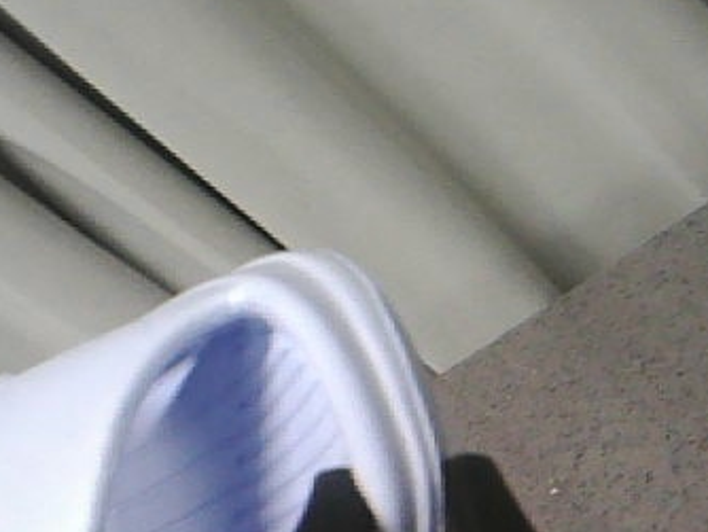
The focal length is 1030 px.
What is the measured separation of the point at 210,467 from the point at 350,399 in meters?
0.05

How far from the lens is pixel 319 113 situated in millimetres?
556

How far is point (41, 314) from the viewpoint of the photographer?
65.1 centimetres

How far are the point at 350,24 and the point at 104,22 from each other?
4.92 inches

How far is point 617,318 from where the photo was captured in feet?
1.79

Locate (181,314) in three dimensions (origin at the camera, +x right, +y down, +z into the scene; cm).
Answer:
(-2.4, 0.7, 14.6)

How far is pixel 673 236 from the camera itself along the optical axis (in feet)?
1.83

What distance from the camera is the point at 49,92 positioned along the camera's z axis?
569 millimetres

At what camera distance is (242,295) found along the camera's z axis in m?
0.14

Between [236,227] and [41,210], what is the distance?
121 mm

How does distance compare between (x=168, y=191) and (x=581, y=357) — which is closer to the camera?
(x=581, y=357)

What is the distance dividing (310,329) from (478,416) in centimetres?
47.3

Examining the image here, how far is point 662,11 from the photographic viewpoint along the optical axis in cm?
50.1

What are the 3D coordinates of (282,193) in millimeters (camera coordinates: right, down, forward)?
(-39, -40, 578)

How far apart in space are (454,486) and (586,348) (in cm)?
46.0

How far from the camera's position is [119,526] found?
5.96 inches

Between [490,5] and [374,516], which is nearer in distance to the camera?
[374,516]

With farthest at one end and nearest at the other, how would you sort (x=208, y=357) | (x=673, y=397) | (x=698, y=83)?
(x=698, y=83), (x=673, y=397), (x=208, y=357)

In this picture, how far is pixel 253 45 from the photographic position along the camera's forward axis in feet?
1.78

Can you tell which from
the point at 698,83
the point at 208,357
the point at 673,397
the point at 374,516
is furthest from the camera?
the point at 698,83

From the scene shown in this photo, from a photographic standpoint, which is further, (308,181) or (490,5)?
(308,181)

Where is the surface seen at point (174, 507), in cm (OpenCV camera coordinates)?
(-2.6, 3.5, 15.2)

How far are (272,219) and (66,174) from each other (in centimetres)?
12.3
